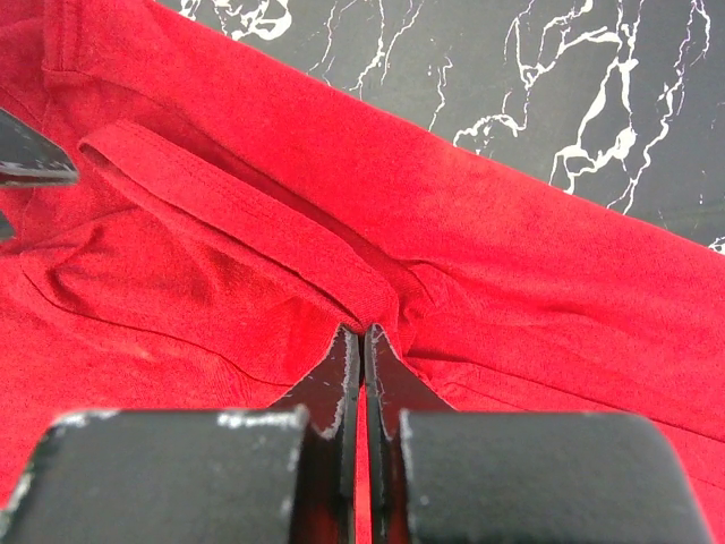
Query: At what distance from the camera does point (450, 379) appear?
Result: 240 millimetres
Query: What depth does the camera see point (25, 492) at?
Result: 31 millimetres
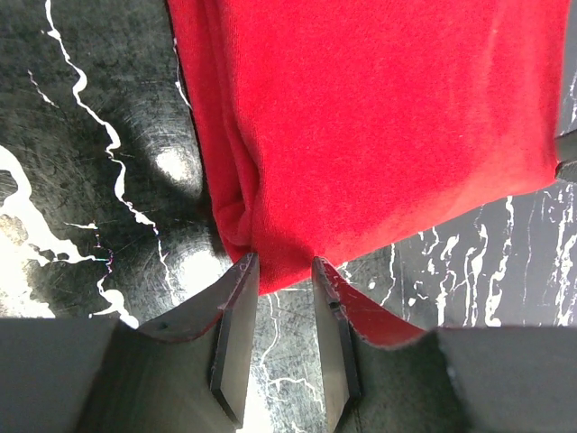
Query: At what distance from the camera does point (380, 383) appear?
Result: 54 millimetres
Query: What depth does the camera see point (466, 119) at?
Result: 197 millimetres
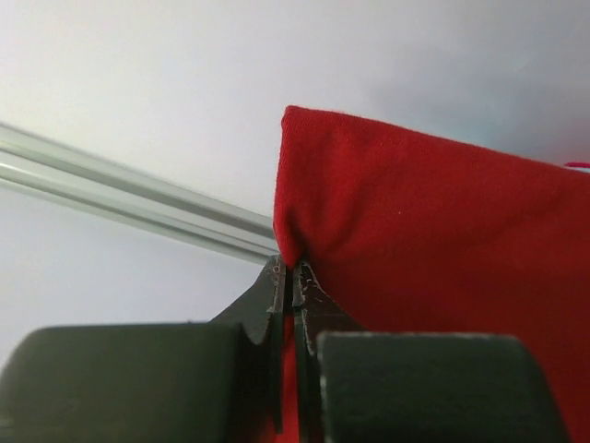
Query: At what distance from the camera does point (445, 49) appear?
Result: 179 millimetres
Query: What depth does the camera see point (308, 71) at?
Result: 192 millimetres
